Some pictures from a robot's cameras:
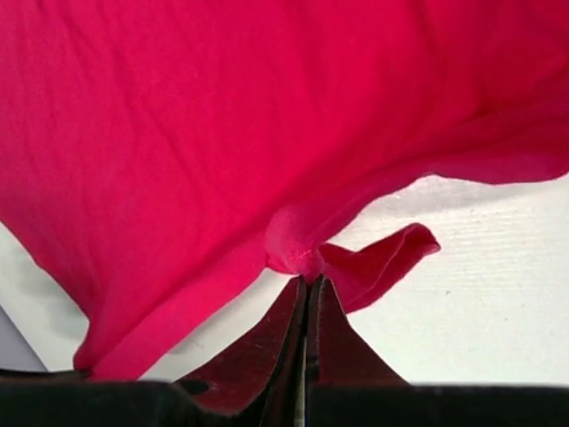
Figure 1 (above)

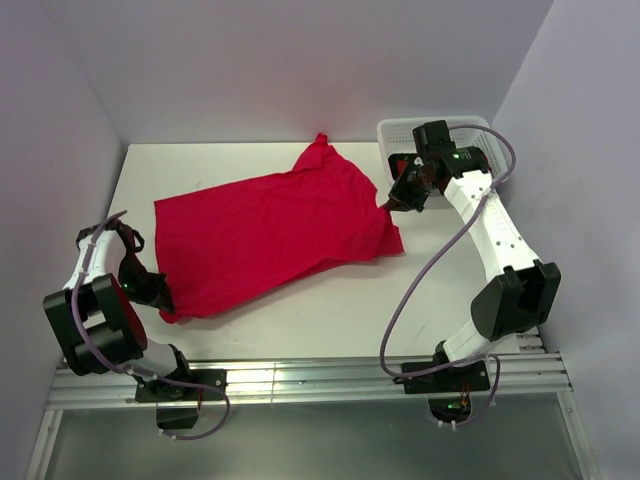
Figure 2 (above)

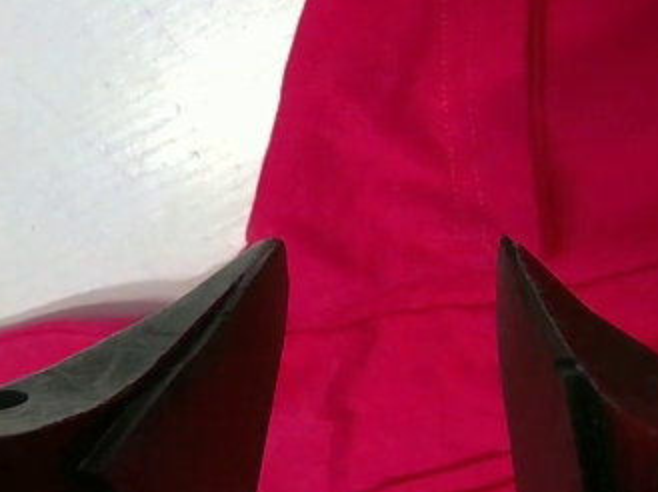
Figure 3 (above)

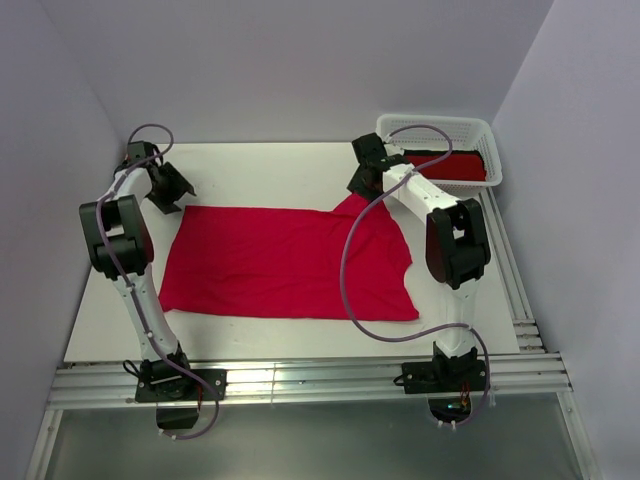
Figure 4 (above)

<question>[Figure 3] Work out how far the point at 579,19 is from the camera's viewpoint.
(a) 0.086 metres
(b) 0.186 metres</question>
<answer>(b)</answer>
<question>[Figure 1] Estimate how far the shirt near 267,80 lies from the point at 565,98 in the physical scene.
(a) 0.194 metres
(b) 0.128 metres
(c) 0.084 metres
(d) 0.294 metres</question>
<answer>(a)</answer>
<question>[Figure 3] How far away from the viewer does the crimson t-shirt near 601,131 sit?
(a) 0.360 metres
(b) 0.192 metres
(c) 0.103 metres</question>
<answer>(b)</answer>
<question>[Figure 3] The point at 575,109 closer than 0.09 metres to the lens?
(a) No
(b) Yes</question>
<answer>(a)</answer>
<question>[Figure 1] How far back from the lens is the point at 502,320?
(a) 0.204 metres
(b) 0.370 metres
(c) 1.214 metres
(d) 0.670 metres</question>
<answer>(b)</answer>
